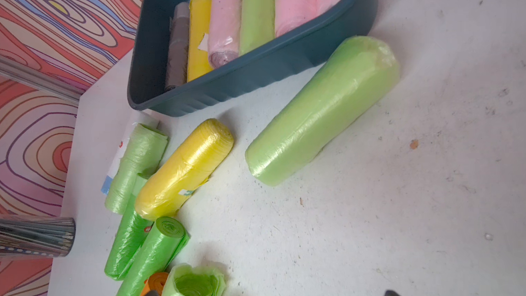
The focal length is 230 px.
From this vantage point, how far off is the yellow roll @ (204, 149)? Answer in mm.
281 mm.

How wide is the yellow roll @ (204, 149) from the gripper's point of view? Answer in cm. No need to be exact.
5 cm.

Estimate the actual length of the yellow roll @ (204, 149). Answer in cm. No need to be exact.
16 cm.

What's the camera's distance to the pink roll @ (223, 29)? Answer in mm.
284 mm.

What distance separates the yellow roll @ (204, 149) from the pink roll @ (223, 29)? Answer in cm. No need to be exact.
14 cm.

